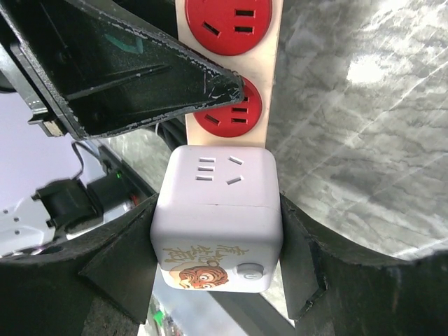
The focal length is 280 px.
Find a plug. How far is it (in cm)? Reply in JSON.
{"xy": [217, 234], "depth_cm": 11.0}
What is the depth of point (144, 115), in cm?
13.9
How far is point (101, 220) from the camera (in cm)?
47.2
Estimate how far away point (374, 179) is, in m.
0.168
